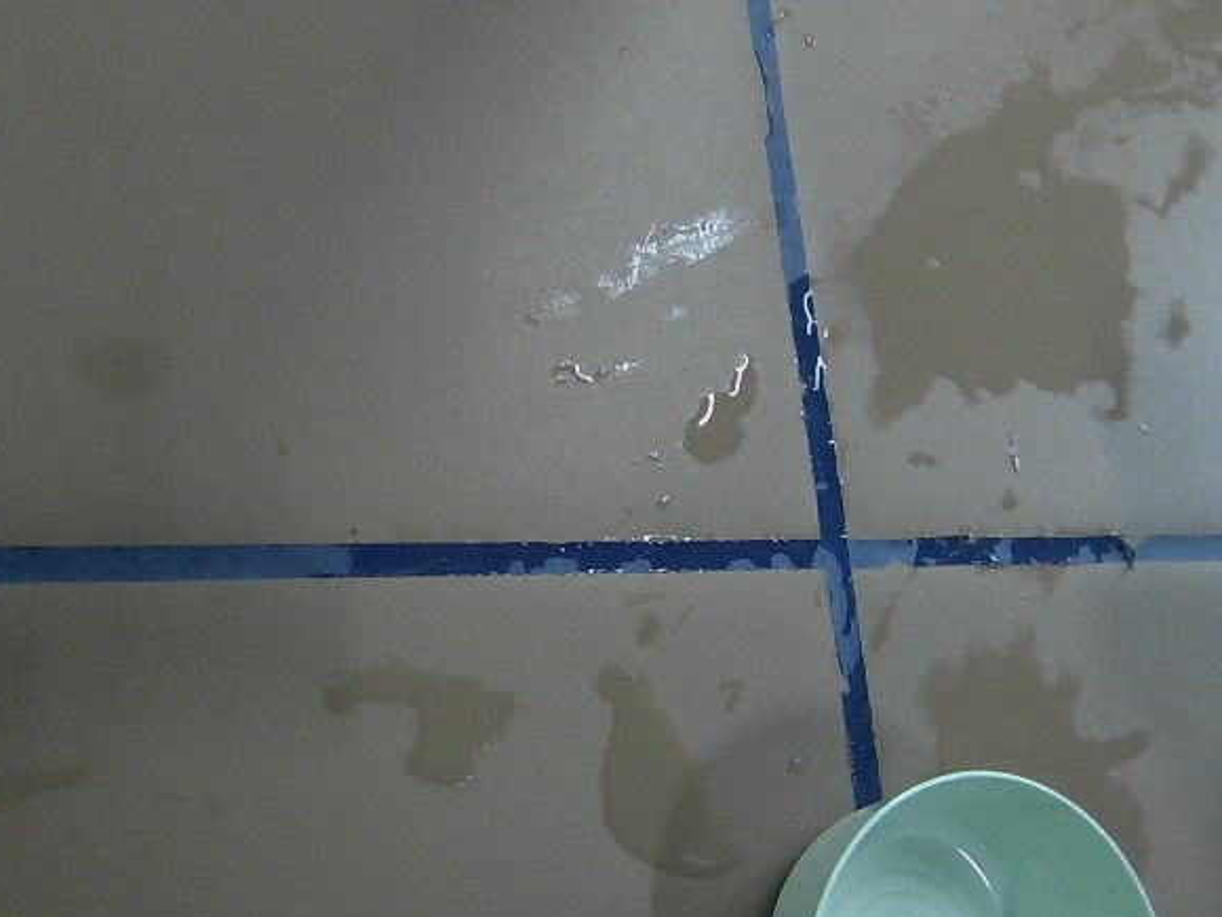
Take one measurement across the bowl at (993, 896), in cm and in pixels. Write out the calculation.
True size ≈ 10.7 cm
Edge pixels: (784, 891), (1145, 891)
Size in pixels = 1145 - 784 = 361 px
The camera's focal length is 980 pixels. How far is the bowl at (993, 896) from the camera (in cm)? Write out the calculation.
Distance = focal length × true size / size in pixels = 980 × 10.7 / 361 = 29.0 cm
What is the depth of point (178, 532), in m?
0.27
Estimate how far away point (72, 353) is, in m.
0.27
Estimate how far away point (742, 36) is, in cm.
36.8
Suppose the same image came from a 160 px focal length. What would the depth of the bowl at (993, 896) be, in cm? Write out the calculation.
Distance = focal length × true size / size in pixels = 160 × 10.7 / 361 = 4.7 cm
